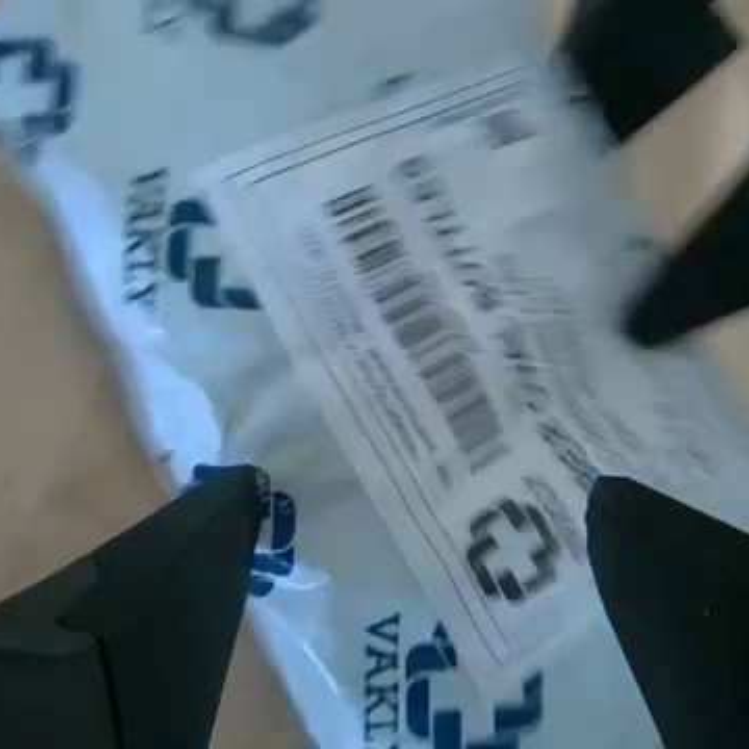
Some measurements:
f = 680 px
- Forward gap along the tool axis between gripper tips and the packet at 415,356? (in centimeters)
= 2.5
